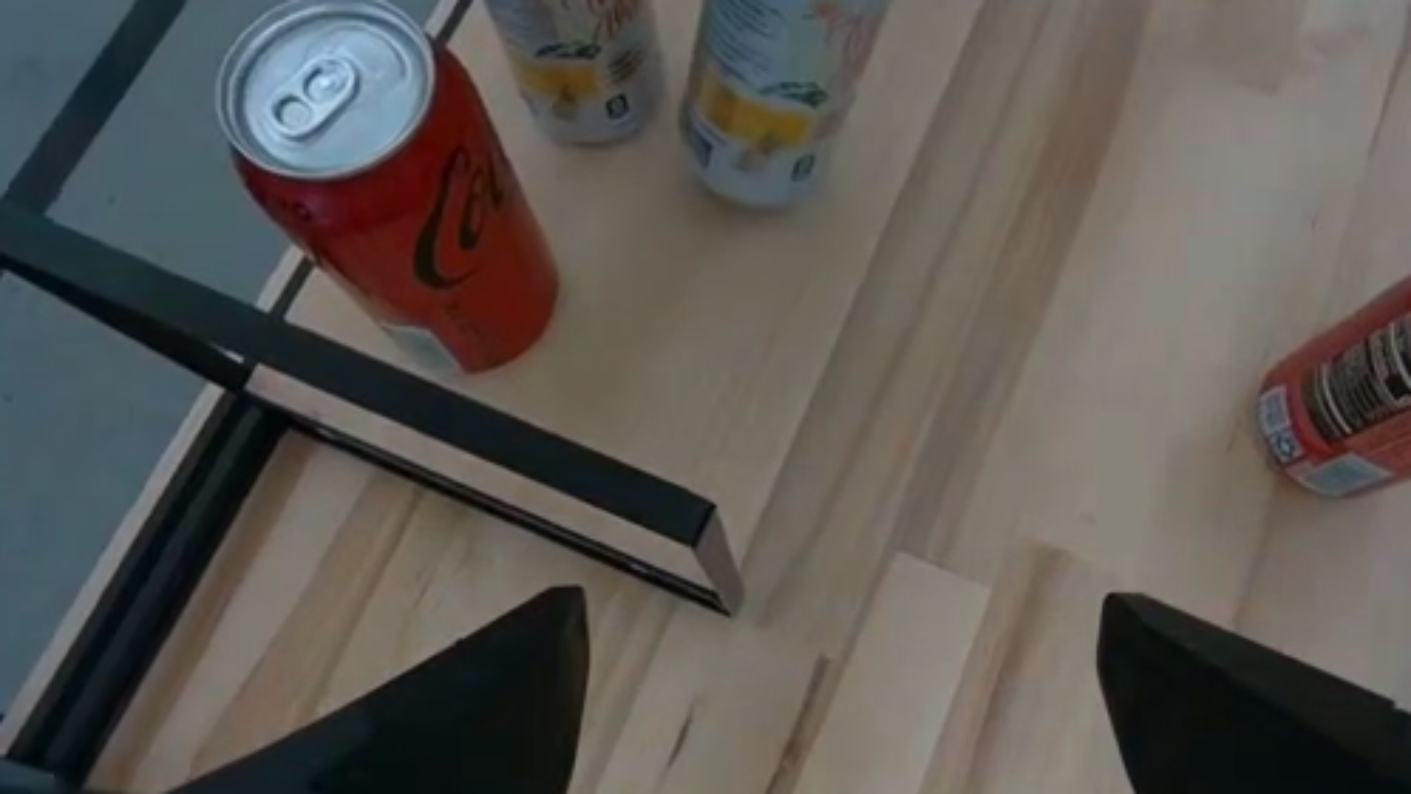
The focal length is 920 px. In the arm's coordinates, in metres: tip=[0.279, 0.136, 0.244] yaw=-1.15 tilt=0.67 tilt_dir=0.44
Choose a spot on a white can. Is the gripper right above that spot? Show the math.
White can: at (604, 29)
Where the gripper would land: (828, 740)
Gap right in the image ≈ -0.072 m
Gap up in the image ≈ 0.219 m
Image right, in the arm's axes = (cos(yaw), sin(yaw)) = (cos(-1.15), sin(-1.15)) = (0.408, -0.913)
Image up, in the arm's axes = (-sin(yaw), cos(yaw)) = (0.913, 0.408)
Move = gap right · image right + gap up · image up = -0.072 · (0.408, -0.913) + 0.219 · (0.913, 0.408) = (0.171, 0.155) m
New position = tip + move = (0.279, 0.136) + (0.171, 0.155) = (0.450, 0.291) m
Length of the move = √(0.171² + 0.155²) = 0.231 m
Lined up (within 0.02 m)? 0.231 ≥ 0.02, so no
